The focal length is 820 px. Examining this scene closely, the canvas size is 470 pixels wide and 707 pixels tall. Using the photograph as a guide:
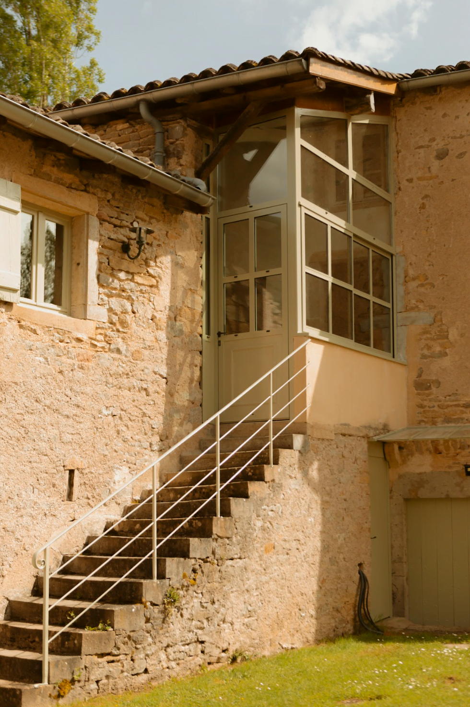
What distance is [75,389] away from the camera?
23.4 feet

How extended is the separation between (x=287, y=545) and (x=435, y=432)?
2695mm

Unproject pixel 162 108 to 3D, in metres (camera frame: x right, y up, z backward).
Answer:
(-0.79, 2.67, -8.97)

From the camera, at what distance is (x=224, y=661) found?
21.7 ft

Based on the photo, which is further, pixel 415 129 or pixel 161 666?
pixel 415 129

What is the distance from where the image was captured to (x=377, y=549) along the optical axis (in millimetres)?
9266

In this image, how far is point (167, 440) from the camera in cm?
812

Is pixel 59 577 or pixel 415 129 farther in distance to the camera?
pixel 415 129

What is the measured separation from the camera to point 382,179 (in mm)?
10250

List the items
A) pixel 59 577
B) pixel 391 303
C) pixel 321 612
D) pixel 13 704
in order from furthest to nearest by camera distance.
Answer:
pixel 391 303
pixel 321 612
pixel 59 577
pixel 13 704

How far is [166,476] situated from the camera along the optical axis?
801 cm

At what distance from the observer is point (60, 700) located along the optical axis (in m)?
5.39

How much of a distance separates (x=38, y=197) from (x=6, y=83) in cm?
1068

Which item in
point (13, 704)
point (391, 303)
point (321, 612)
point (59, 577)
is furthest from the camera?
point (391, 303)

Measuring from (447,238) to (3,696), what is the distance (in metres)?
7.09

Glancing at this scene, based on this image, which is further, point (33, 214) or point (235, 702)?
point (33, 214)

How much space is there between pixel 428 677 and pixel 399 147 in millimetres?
6450

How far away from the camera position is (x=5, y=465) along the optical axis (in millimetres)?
6445

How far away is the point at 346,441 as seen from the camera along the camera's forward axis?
28.8ft

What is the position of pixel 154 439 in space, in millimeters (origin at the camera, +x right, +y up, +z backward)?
(-782, -833, -7957)

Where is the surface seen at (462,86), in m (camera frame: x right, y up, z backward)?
(2.77, 3.25, -10.02)

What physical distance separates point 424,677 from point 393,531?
3.32m

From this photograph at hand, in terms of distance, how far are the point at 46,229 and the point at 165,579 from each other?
329cm
